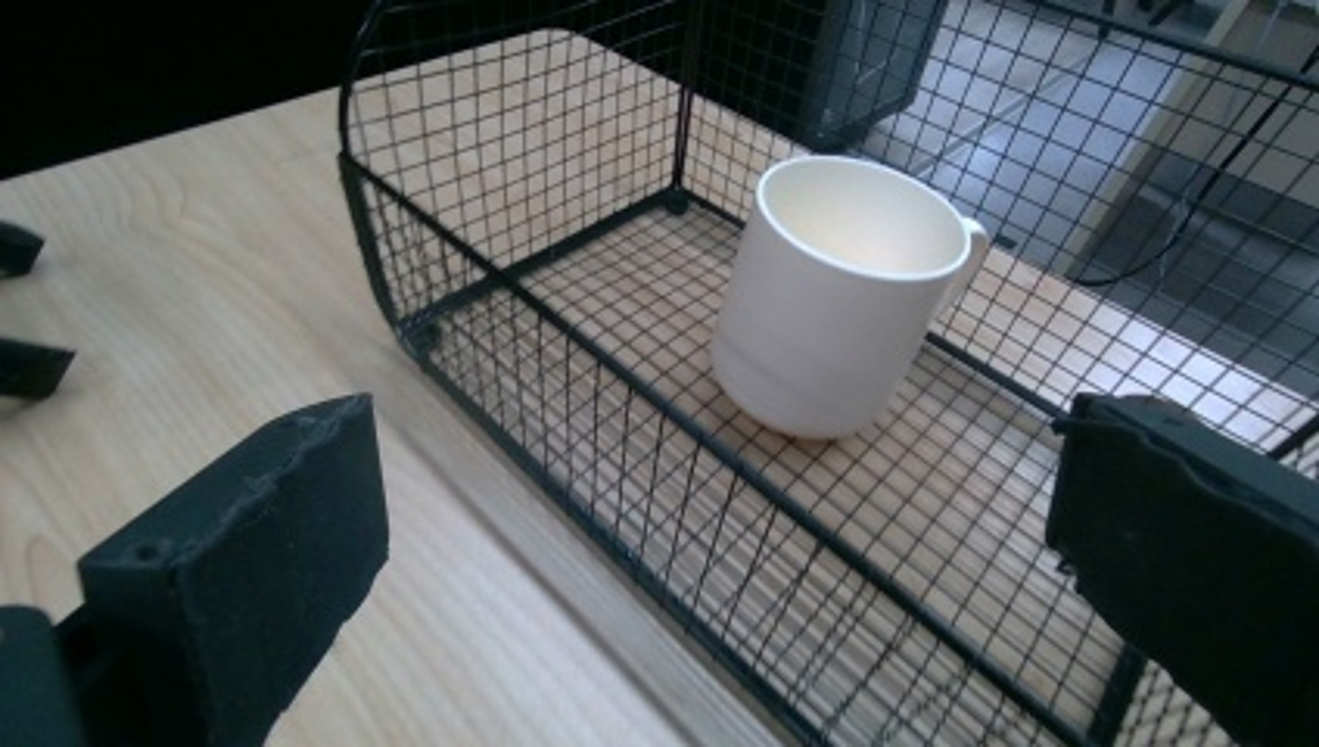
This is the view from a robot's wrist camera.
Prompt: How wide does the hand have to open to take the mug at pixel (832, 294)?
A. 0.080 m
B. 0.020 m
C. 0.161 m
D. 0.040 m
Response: A

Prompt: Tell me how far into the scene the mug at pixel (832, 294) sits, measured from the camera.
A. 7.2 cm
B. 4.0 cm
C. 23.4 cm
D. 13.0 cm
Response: C

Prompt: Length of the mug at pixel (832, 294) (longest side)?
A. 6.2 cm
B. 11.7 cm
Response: B

